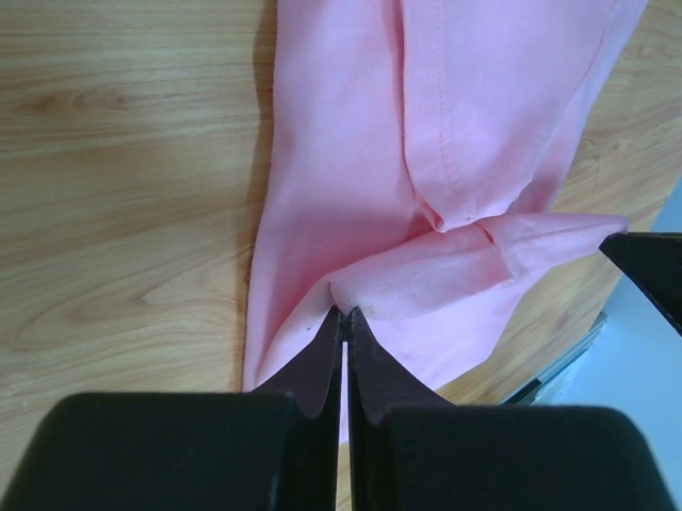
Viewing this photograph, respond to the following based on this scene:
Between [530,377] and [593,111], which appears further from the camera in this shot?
[530,377]

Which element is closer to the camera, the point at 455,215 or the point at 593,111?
the point at 455,215

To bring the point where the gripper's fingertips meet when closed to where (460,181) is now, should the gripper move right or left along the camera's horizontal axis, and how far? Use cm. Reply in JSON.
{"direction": "right", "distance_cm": 5.4}

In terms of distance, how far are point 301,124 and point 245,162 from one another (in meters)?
0.023

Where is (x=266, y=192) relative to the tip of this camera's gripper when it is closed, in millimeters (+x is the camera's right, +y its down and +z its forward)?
(-29, -45, 4)

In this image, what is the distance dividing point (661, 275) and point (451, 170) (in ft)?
0.478

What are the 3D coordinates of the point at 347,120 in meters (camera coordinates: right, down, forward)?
(0.000, -0.051, 0.154)

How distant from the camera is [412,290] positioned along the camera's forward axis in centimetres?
18.0

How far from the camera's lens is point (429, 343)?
27.6 cm

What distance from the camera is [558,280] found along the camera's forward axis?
0.436m

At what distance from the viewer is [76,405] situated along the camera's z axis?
3.3cm

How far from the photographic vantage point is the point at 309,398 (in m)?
0.072

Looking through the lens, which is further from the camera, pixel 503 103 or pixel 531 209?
pixel 531 209

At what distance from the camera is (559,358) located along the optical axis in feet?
2.163

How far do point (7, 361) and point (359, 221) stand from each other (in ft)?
0.439

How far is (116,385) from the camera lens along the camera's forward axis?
0.519 feet

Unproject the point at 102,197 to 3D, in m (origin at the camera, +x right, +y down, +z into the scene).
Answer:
(-0.071, -0.018, 0.120)

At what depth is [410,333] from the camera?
25.3 cm

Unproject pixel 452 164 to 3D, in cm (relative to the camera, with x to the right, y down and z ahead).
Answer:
(4.8, -4.3, 19.0)

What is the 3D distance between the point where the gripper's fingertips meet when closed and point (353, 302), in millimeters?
5

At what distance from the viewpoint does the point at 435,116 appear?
0.569 feet

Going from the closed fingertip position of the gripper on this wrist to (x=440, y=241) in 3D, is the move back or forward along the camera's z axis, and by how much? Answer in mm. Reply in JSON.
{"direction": "forward", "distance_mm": 50}

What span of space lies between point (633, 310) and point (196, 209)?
77.6cm

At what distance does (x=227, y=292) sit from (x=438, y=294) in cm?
9.4

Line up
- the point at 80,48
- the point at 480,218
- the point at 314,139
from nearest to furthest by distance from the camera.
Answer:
the point at 80,48
the point at 314,139
the point at 480,218

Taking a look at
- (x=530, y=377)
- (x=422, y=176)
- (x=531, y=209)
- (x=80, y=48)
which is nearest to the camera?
(x=80, y=48)

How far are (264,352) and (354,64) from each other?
12.9 centimetres
